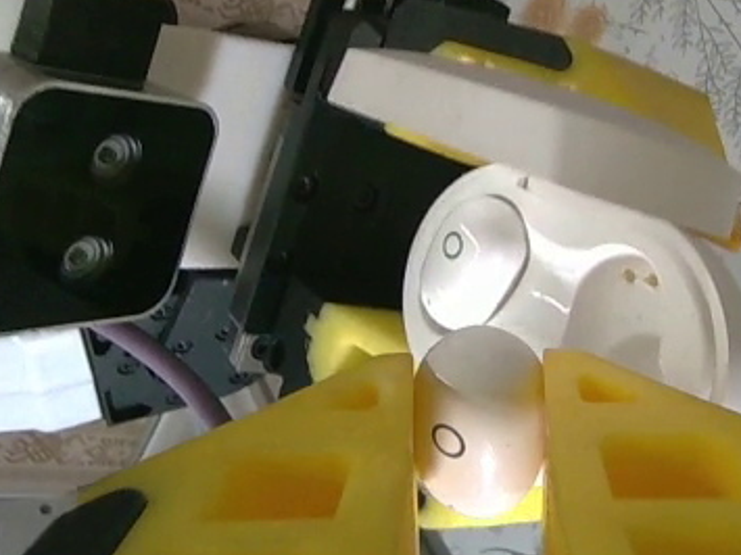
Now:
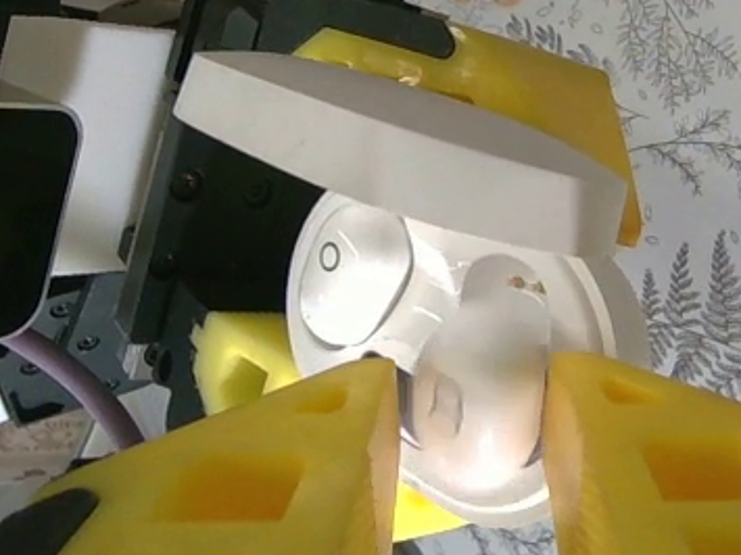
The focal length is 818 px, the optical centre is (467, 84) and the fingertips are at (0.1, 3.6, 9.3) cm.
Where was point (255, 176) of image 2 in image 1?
[363, 183]
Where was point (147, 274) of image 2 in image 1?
[263, 268]
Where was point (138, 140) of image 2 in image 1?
[257, 146]
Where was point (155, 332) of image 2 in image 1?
[267, 325]
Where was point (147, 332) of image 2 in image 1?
[260, 324]
